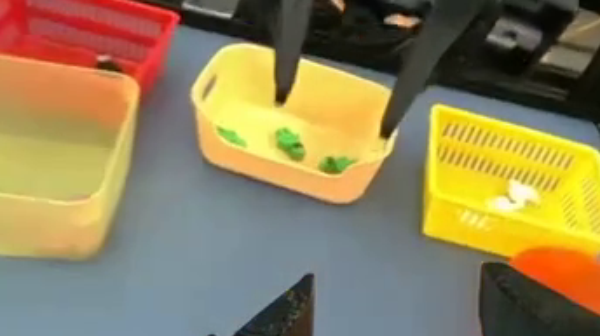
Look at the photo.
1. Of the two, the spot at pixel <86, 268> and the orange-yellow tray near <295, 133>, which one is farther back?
The orange-yellow tray near <295, 133>
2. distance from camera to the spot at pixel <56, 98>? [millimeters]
About 422 mm
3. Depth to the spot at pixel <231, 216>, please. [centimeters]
About 42.0 cm
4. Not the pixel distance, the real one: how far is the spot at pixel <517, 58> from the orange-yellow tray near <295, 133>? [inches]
About 9.4 in
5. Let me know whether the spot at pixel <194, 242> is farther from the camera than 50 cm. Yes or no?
No
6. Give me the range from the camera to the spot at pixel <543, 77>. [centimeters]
About 62.3 cm
